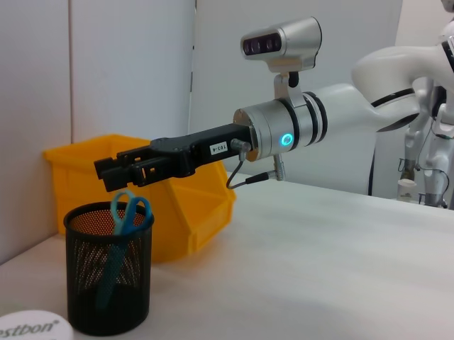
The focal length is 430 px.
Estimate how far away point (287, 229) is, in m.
0.674
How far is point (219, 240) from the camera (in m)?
0.620
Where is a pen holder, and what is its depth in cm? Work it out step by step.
Location: (110, 280)
Edge pixels: (66, 265), (150, 261)
Apparent size = sqrt((150 - 66)**2 + (265 - 261)**2) = 84 px
Physical size ~ 7.6 cm
Distance from the camera = focal length * physical size / apparent size = 430 * 7.6 / 84 = 38.9 cm
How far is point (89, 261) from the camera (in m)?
0.386
